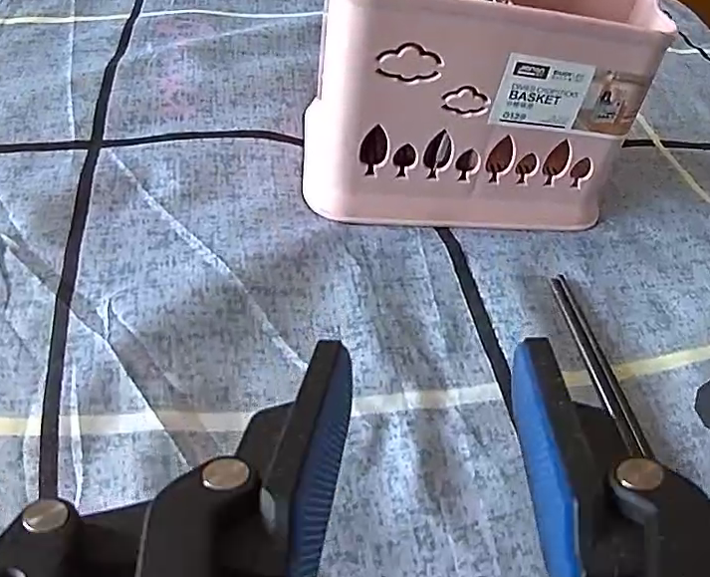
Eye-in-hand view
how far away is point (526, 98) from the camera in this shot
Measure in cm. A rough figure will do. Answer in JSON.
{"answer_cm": 23}
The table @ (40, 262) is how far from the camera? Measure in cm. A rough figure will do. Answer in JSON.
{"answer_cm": 23}
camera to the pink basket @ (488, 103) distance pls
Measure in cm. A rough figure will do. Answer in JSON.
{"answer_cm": 23}
